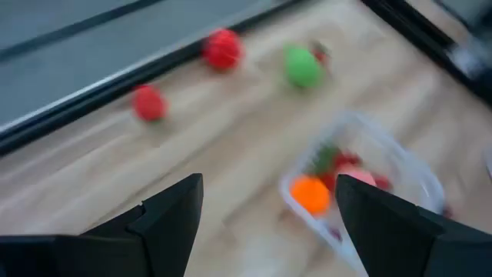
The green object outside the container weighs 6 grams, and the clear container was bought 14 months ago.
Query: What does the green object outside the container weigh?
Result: The green object outside the container weighs 6 grams.
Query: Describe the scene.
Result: A blurry view looks down on a light wood-toned surface, with two dark gripper fingers at the bottom edge. A clear container holding colorful items sits to the right, while a few red and green objects lie loose on the surface. A dark-edged grey area runs across the upper left.
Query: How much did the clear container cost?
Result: Can't tell from the photo.
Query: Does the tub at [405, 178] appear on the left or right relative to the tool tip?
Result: Right, no doubt.
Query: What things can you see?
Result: A clear container with red, orange, pink and green items in it, two red objects, a green object with something red beside it, and dark gripper fingers on a light wooden surface.
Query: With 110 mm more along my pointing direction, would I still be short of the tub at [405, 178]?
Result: yes
